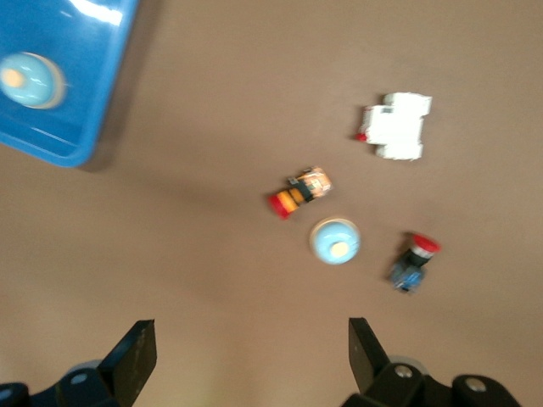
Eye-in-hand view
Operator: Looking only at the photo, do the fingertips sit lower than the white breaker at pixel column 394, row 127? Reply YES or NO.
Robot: YES.
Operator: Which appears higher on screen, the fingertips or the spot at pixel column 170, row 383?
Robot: The fingertips are higher in the image.
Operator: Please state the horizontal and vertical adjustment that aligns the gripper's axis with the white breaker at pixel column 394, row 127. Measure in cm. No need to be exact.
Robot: Shift 16 centimeters right and 12 centimeters up.
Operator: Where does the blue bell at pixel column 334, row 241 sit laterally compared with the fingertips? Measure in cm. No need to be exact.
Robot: About 9 centimeters right, I think.
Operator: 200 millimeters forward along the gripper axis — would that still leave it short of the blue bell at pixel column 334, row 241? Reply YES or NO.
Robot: YES
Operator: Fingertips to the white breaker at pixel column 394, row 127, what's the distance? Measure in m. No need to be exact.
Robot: Distance is 0.31 meters.
